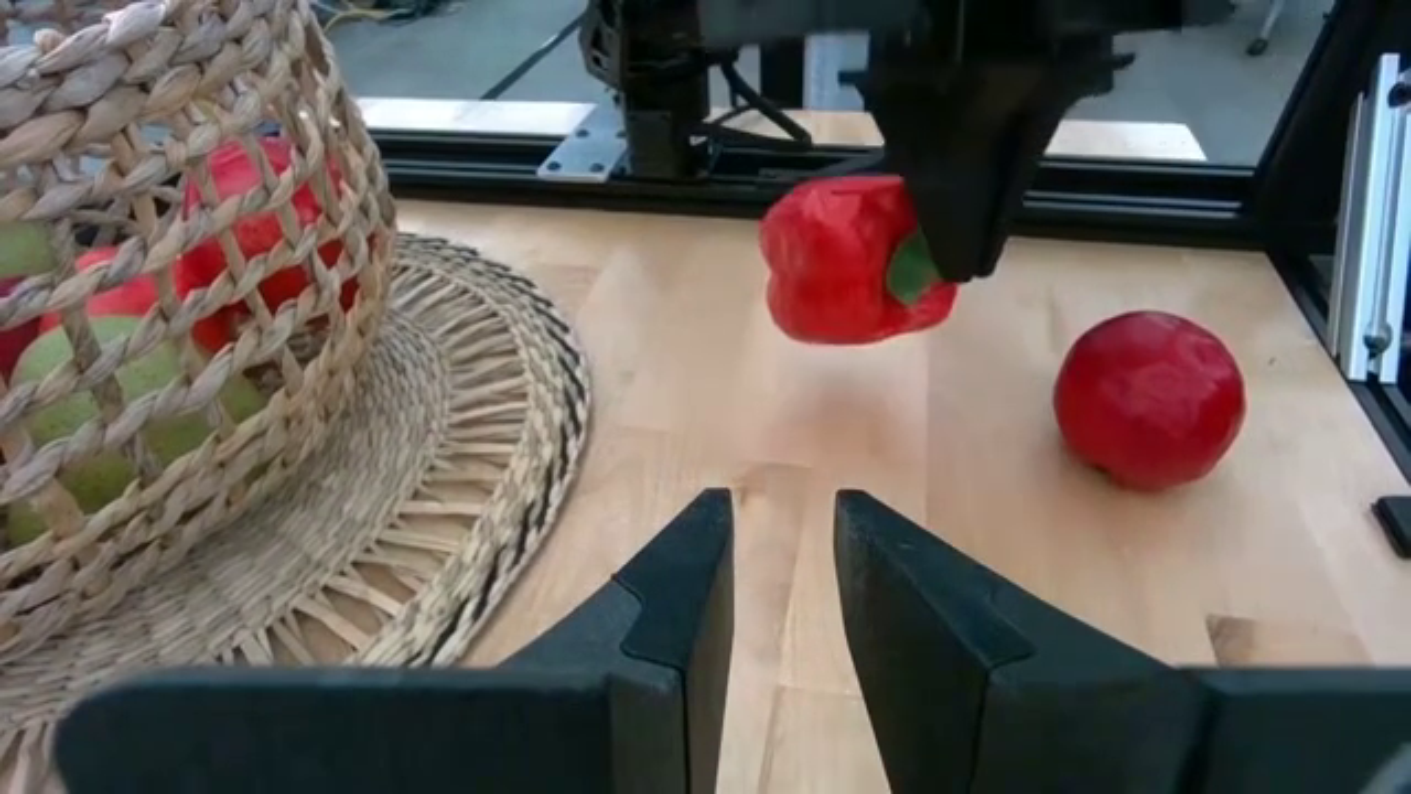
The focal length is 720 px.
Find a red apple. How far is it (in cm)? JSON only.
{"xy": [1149, 389], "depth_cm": 25.6}
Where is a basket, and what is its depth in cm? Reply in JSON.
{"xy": [199, 201], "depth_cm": 19.3}
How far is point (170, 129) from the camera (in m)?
0.182
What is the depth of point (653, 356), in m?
0.360
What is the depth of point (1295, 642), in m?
0.234
